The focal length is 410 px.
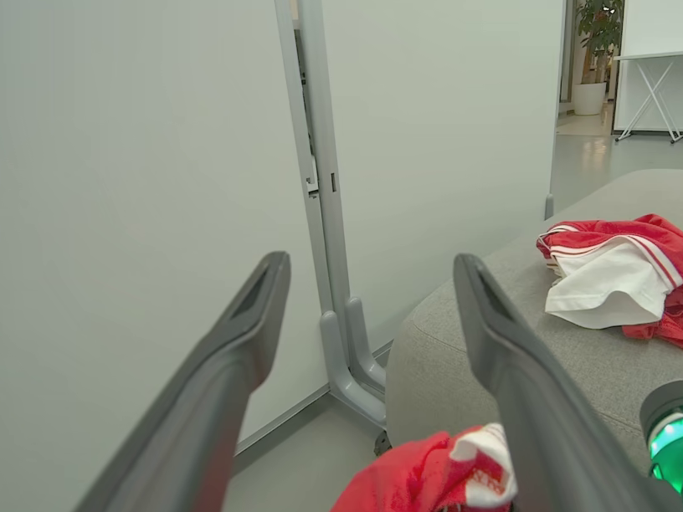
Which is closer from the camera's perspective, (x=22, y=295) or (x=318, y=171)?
(x=22, y=295)

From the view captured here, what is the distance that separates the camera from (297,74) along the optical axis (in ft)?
2.190

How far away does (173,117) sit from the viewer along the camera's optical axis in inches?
21.84

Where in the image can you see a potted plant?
[597,30]

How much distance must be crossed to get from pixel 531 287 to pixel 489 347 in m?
0.534

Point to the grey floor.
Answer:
[293,491]

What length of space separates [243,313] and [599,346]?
476 mm

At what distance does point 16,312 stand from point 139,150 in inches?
9.50

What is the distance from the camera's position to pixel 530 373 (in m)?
0.071

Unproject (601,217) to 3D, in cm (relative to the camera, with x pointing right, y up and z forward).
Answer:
(51.8, 7.7, 78.6)

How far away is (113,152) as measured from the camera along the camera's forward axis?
20.33 inches

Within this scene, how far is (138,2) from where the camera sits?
1.624 ft

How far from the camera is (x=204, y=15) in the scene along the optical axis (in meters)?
0.549

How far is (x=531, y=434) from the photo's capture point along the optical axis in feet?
0.214

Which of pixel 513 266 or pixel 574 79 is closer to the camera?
pixel 513 266

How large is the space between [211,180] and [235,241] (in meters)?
0.103

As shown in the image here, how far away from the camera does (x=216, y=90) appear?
1.918ft

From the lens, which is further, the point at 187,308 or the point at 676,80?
the point at 676,80

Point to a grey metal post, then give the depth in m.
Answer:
(317, 164), 0.735 m

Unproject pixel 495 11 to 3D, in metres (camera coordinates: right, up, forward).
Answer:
(0.381, 0.607, 0.972)
